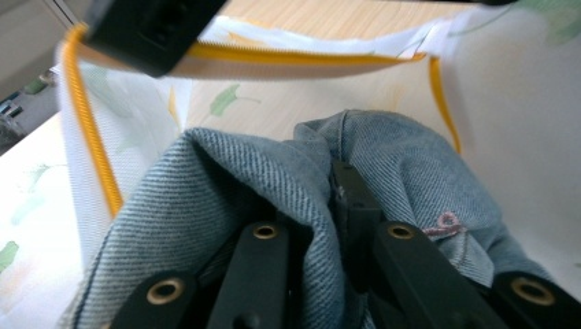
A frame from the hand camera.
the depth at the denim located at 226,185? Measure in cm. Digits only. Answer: 8.1
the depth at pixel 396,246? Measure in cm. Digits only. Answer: 6.7
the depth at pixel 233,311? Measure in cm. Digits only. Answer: 5.0
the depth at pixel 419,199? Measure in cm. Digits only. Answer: 10.4
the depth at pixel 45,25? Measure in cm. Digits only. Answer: 124.6
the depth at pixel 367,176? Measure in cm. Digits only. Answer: 11.4
